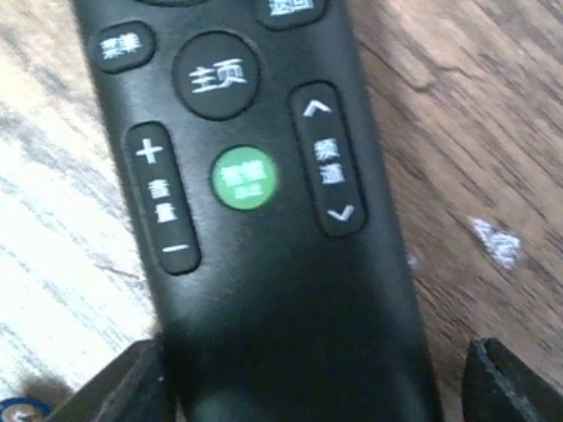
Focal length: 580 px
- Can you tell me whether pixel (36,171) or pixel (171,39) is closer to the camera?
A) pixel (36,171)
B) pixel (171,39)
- B
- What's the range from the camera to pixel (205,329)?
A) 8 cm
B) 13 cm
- A
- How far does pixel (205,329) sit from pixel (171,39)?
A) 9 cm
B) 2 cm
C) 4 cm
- C
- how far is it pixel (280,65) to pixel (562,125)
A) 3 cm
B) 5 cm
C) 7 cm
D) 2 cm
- B
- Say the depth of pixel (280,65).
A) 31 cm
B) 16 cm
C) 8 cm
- C
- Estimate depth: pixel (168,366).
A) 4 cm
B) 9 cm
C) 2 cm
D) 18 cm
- B
